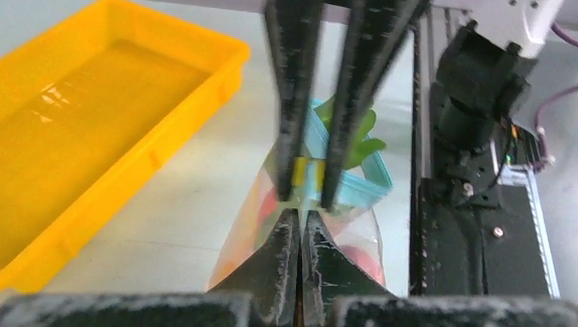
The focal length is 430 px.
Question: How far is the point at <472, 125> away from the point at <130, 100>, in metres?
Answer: 0.419 m.

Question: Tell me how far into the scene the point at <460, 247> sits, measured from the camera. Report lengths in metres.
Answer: 0.426 m.

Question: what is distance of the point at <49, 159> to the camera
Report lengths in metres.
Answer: 0.503 m.

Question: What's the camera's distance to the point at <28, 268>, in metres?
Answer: 0.363 m.

